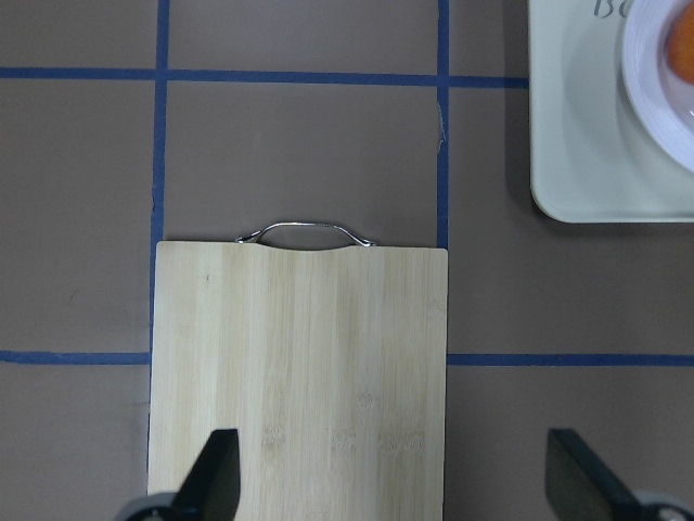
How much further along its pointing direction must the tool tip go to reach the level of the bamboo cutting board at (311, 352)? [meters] About 0.252 m.
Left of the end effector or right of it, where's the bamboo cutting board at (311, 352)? Left.
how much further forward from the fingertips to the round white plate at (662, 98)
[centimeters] About 29.7 cm.
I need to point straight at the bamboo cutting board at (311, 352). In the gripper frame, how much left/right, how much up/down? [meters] 0.046 m left, then 0.046 m down.
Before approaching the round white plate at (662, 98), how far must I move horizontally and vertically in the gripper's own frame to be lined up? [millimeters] 256 mm right, then 168 mm up.
